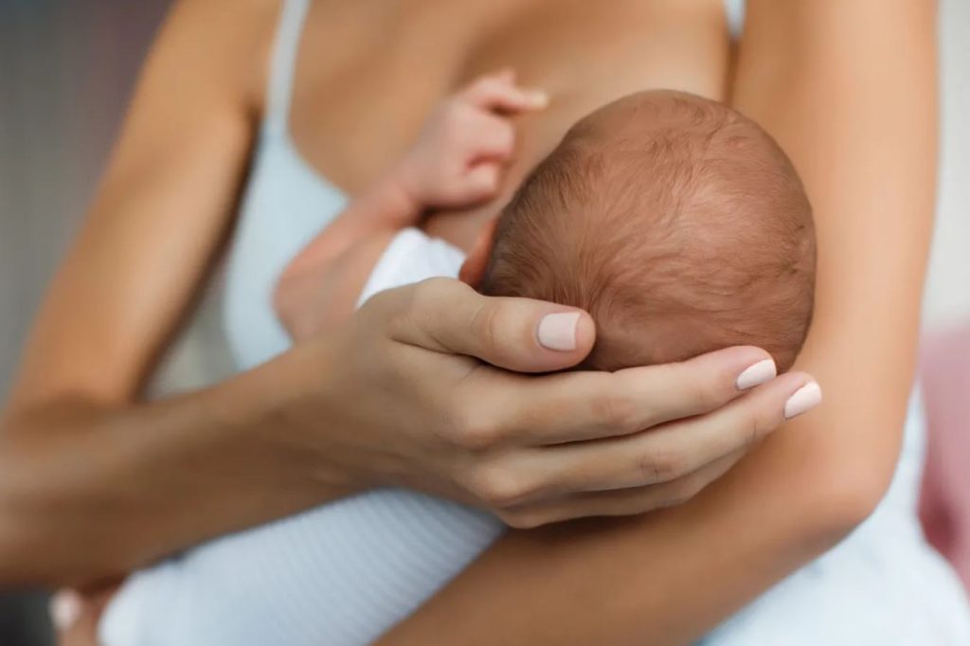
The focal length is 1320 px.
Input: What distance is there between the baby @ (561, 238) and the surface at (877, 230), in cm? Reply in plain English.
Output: The estimated distance from the surface at (877, 230) to the baby @ (561, 238) is 11.5 centimetres.
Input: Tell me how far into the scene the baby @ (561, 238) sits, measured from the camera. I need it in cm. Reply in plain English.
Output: Measured from the camera, the baby @ (561, 238) is 43.7 centimetres away.
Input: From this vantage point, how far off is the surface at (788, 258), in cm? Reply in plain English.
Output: The picture puts the surface at (788, 258) at a depth of 43.0 centimetres.
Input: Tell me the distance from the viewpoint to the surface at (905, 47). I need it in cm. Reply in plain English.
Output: Seen from the camera, the surface at (905, 47) lies at a depth of 48.2 centimetres.
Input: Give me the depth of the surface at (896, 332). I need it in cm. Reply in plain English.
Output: The picture puts the surface at (896, 332) at a depth of 46.0 centimetres.
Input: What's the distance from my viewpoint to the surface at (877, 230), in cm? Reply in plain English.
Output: In camera coordinates, the surface at (877, 230) has a depth of 46.2 centimetres.
